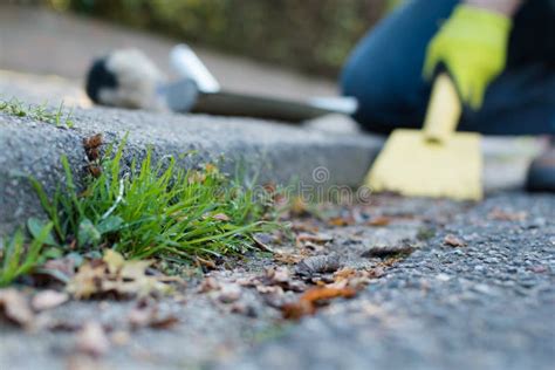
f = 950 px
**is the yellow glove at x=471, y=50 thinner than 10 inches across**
Yep.

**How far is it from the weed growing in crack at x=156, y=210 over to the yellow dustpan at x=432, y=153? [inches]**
Estimated: 27.8 inches.

